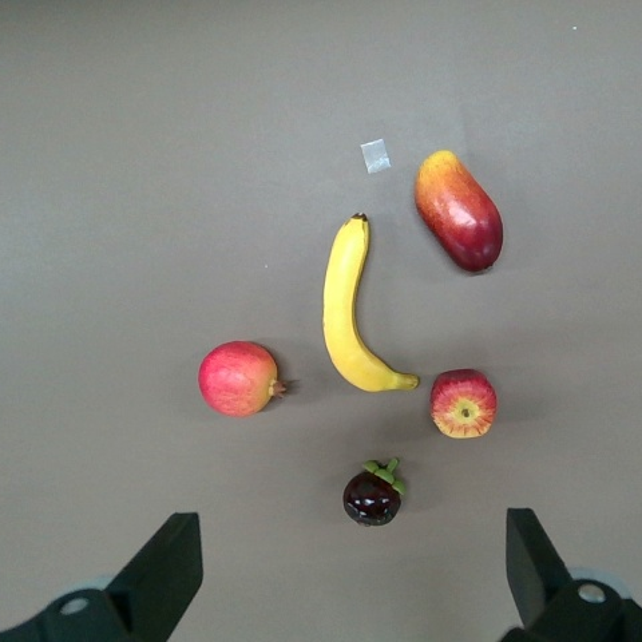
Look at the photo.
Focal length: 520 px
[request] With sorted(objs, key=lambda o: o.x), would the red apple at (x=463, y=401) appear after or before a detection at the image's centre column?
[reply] after
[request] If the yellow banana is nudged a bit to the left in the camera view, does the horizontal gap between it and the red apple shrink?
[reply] no
